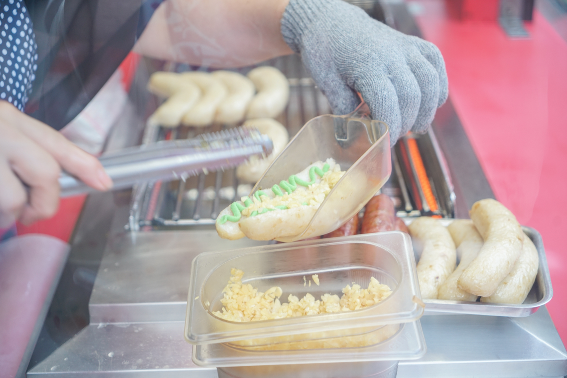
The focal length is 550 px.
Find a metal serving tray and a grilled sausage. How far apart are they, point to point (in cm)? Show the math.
Metal serving tray: pixel (498, 309), depth ≈ 44.2 cm
Grilled sausage: pixel (492, 248), depth ≈ 46.0 cm
Gap across the image ≈ 4.7 cm
Depth gap = 46.0 - 44.2 = 1.8 cm
Straight-line distance = sqrt(gap across the image^2 + depth gap^2) = sqrt(4.7^2 + 1.8^2) = 5.0 cm
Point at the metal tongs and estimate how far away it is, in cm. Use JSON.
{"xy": [176, 158], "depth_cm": 42.1}
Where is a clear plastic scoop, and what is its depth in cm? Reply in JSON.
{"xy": [347, 152], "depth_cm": 48.2}
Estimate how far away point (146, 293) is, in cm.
52.5
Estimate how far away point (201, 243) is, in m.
0.58
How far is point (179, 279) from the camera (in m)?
0.54
